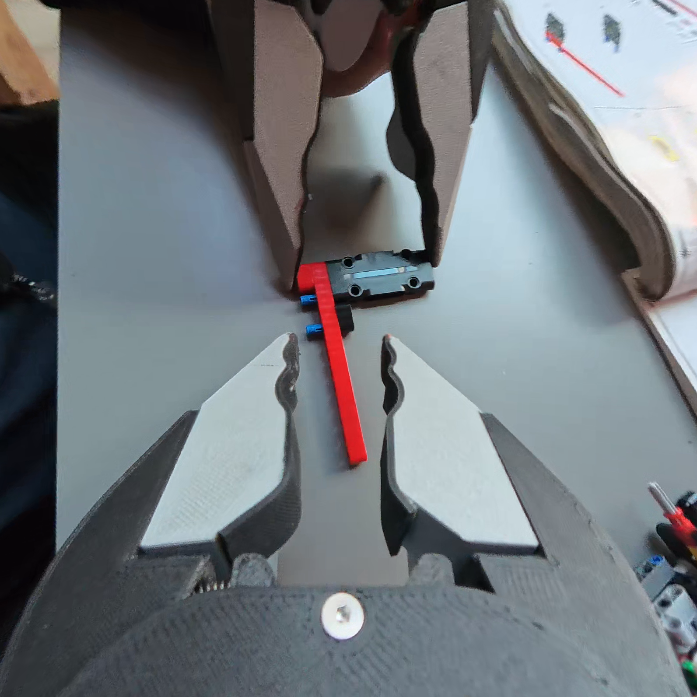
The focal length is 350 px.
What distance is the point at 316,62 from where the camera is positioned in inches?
5.42

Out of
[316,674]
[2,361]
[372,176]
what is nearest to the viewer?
[316,674]

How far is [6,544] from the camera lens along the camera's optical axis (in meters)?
0.165

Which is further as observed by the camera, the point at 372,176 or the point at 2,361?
the point at 372,176

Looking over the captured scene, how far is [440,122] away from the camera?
0.523 feet

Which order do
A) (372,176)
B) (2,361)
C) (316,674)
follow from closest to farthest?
(316,674)
(2,361)
(372,176)

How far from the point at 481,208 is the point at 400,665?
0.757ft

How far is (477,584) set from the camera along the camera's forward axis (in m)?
0.059

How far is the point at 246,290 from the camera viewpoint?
0.596 feet

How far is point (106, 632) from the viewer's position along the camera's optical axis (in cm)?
4.7

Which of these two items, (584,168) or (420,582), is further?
(584,168)

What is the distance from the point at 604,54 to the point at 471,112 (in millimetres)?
188

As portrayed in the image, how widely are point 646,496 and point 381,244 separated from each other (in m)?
0.194

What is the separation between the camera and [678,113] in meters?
0.252

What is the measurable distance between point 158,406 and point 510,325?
0.187 meters

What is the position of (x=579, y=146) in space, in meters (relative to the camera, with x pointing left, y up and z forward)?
(-0.140, 0.121, 0.228)

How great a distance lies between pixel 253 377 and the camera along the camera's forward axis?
107 mm

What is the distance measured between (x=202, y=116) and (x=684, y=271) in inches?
10.98

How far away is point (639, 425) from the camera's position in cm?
19.5

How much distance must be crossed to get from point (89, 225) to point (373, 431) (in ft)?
0.573

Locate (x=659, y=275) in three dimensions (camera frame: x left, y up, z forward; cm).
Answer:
(-17.3, 3.9, 20.4)

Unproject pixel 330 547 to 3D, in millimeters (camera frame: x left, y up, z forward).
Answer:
(8, -89, 151)

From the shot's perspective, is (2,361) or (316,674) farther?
(2,361)
